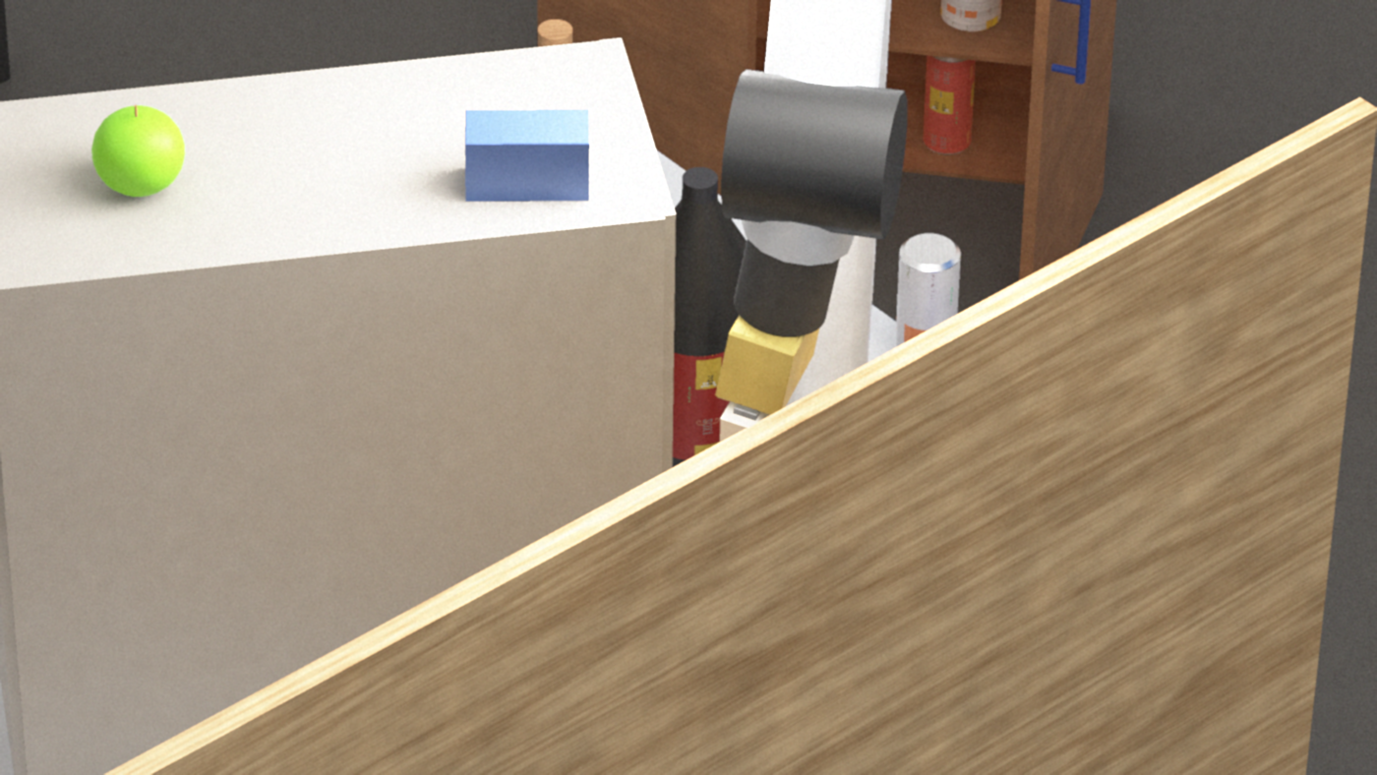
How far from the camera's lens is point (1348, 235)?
4.580m

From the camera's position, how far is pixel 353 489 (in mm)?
4503

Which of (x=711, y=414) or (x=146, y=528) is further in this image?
(x=711, y=414)

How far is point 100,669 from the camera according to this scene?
457.1cm

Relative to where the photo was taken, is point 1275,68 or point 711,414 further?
point 1275,68

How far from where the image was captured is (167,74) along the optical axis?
6.463 metres

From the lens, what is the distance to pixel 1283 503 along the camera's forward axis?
4717 mm

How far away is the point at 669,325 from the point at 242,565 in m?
0.391

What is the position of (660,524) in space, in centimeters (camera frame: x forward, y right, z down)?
(415.6, -2.0, 9.9)

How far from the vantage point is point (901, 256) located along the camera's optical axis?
5013 mm

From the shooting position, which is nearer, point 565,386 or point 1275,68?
point 565,386

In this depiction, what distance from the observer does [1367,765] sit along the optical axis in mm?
5605

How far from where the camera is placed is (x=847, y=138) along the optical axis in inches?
163.26

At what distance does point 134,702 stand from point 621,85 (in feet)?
2.069

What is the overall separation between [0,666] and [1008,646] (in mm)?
836

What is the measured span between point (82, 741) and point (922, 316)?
876 mm

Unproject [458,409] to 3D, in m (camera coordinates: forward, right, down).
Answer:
(4.472, -0.179, 0.017)

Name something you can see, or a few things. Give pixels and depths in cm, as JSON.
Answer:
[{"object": "box", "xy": [527, 155], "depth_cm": 437.8}]
